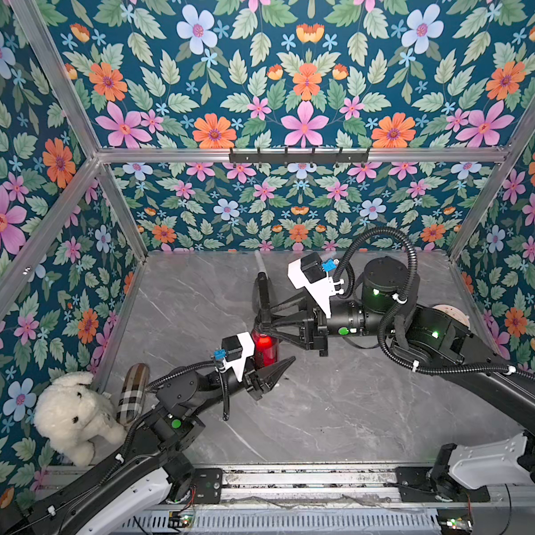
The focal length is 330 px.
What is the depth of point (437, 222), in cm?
116.6
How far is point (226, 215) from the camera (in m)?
1.141
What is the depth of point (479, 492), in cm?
73.6
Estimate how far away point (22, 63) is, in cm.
71.0
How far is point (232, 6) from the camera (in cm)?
69.2
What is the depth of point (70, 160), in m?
0.869
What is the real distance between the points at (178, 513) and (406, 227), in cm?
109.2
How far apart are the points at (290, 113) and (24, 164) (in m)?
0.640
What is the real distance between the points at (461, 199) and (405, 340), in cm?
85.1
